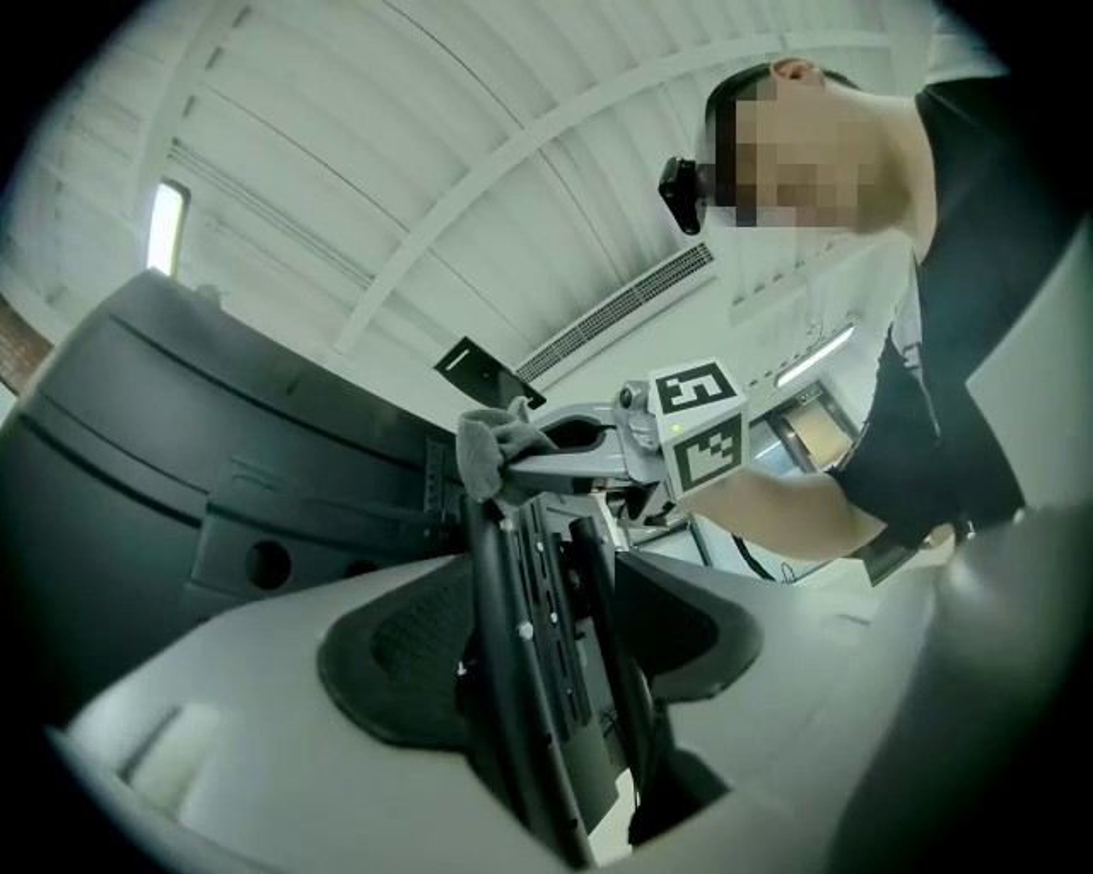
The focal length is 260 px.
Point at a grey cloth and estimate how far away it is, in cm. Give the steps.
Location: (490, 437)
Edges: (458, 468), (550, 441)
Span in the image = √((550 - 458)² + (468 - 441)²) = 96 px
Physical span ≈ 7.7 cm
Depth = focal length · physical span / span in the image = 260 · 7.7 / 96 = 20.9 cm
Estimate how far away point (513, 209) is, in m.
1.056
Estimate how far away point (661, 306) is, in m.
1.369
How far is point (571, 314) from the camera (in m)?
1.648
